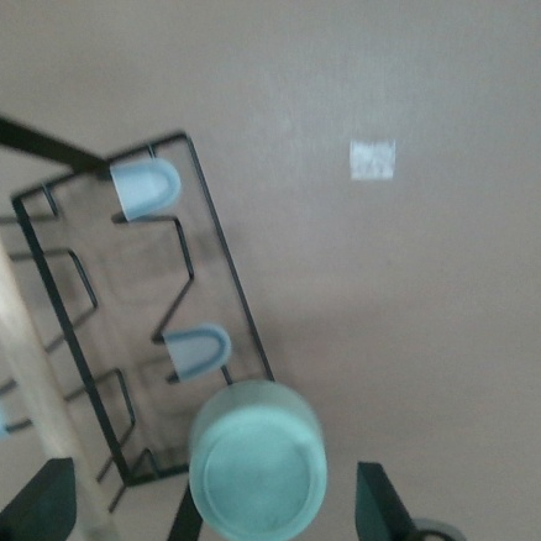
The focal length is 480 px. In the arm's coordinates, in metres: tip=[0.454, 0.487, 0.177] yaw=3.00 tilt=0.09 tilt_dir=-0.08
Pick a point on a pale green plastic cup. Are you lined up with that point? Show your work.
Pale green plastic cup: at (260, 462)
Going straight down, the gripper lands at: (232, 430)
Gap right in the picture ≈ 0.011 m
Gap up in the picture ≈ -0.015 m
Picture right, in the arm's axes = (cos(yaw), sin(yaw)) = (cos(3.00), sin(3.00)) = (-0.990, 0.141)
Picture up, in the arm's axes = (-sin(yaw), cos(yaw)) = (-0.141, -0.990)
Move = gap right · picture right + gap up · picture up = 0.011 · (-0.990, 0.141) + (-0.015) · (-0.141, -0.990) = (-0.009, 0.016) m
Target = tip + move = (0.454, 0.487) + (-0.009, 0.016) = (0.445, 0.503) m
Length of the move = √((-0.009)² + 0.016²) = 0.018 m
Lined up (within 0.02 m)? 0.018 < 0.02, so yes
